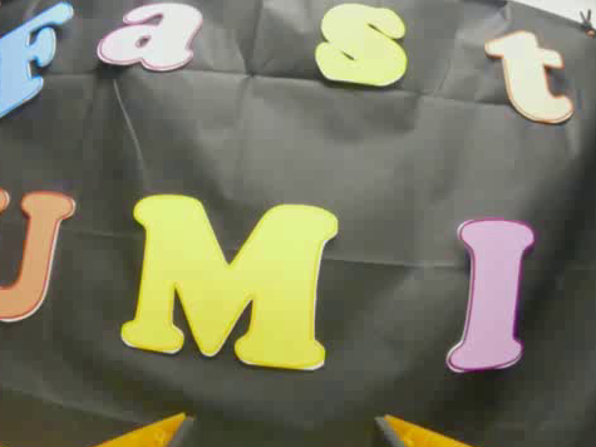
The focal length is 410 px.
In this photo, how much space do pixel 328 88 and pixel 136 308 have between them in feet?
1.984

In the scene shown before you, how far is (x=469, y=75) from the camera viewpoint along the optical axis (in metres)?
0.815

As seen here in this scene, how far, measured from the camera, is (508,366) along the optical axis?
0.630 metres

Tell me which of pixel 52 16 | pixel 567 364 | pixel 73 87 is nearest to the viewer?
pixel 567 364

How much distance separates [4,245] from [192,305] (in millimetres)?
417

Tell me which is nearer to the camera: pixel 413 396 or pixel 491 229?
pixel 413 396

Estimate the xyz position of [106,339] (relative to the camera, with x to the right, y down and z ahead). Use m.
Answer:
(-0.334, 0.227, 0.619)

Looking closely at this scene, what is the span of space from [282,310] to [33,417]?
0.554 metres

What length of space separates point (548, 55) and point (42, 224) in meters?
1.280

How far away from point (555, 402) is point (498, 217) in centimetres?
44.6

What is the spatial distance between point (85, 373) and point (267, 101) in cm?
67.9

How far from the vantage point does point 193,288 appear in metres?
0.654

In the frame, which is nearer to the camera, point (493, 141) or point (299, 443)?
point (299, 443)

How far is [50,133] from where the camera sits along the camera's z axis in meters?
0.710

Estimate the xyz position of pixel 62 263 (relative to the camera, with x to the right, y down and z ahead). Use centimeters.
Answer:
(-42.9, 7.8, 64.2)

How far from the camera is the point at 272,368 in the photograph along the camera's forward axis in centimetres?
62.5

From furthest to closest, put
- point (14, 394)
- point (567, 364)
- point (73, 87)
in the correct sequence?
point (73, 87) > point (567, 364) > point (14, 394)

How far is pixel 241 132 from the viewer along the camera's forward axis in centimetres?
74.2

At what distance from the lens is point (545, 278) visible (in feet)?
2.206

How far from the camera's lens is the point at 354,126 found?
0.762 meters

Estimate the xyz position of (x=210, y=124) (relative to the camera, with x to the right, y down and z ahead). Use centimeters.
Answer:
(-16.6, -21.5, 73.9)

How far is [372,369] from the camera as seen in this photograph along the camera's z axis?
24.54 inches
